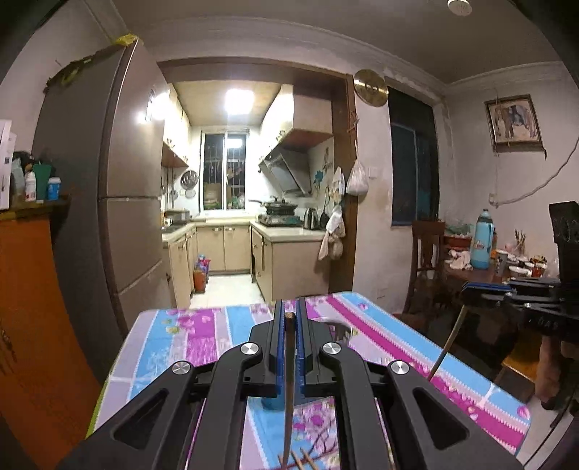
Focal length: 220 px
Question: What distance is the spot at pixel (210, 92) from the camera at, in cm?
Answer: 194.1 cm.

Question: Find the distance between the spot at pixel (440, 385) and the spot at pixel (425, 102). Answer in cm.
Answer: 261.0 cm.

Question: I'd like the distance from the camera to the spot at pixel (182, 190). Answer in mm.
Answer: 3106 mm.

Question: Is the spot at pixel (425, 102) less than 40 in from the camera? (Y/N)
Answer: N.

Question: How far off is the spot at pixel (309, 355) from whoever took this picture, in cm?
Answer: 7.6 cm.

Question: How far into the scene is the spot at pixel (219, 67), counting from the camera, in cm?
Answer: 114.2 cm.

